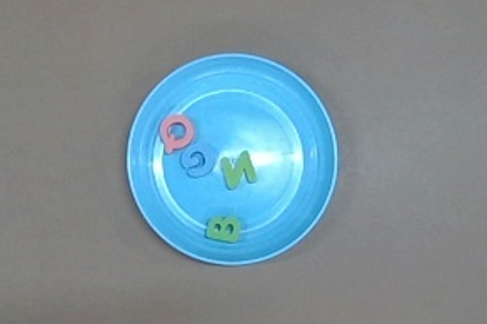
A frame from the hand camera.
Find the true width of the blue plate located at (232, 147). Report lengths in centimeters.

Roughly 19.7 centimeters

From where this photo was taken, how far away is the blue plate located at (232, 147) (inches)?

Roughly 24.6 inches

